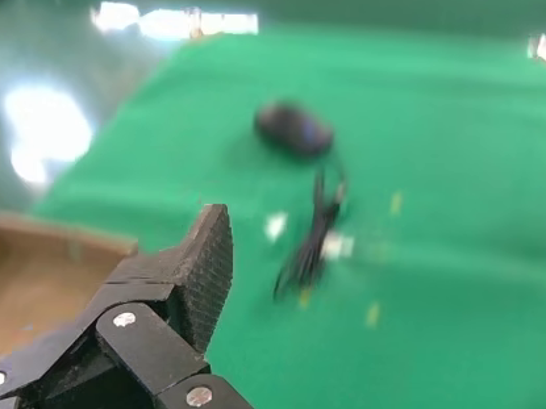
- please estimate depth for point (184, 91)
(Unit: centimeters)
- The depth is 81.6 centimeters.
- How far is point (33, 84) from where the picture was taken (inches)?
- The depth is 94.3 inches.
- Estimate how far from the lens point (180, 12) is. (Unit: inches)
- Approximately 104.5 inches.
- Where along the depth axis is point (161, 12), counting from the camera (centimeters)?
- Close to 268.0 centimeters.
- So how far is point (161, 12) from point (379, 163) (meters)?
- 2.271 meters
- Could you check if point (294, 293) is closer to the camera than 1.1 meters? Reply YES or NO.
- YES
